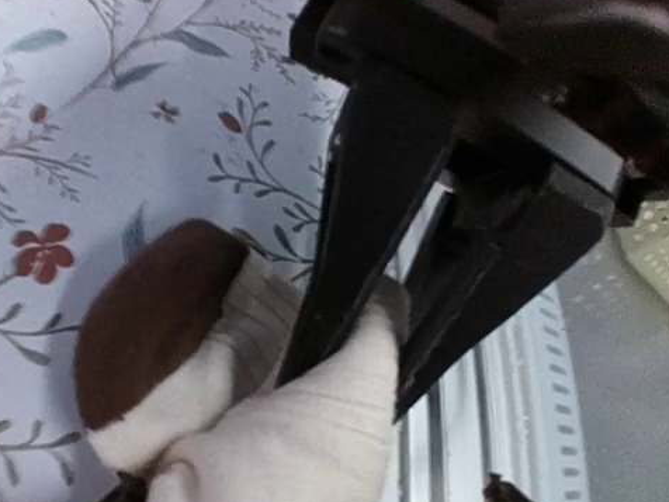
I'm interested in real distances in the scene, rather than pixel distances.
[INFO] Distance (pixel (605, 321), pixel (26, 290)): 0.334 m
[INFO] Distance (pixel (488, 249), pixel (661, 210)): 0.377 m
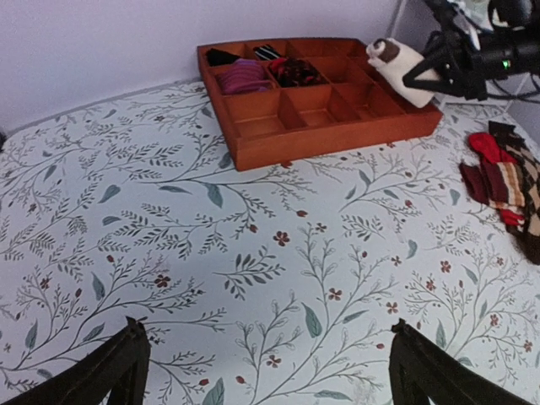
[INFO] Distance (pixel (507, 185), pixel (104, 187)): 0.584 m
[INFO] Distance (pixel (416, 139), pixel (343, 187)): 0.186 m
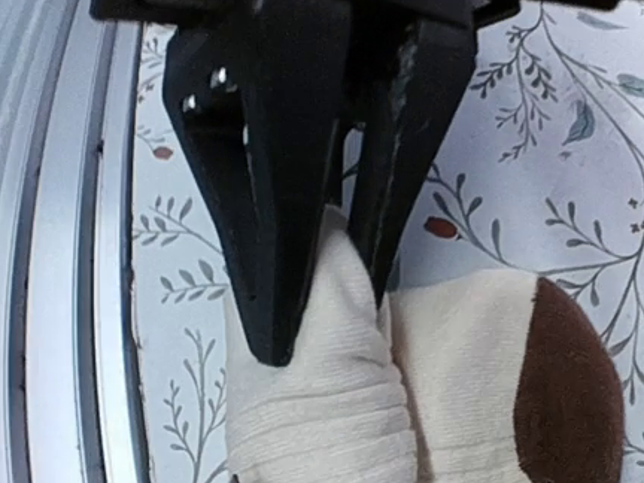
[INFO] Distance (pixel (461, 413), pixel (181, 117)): 0.100 m
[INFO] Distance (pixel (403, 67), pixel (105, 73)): 0.163 m
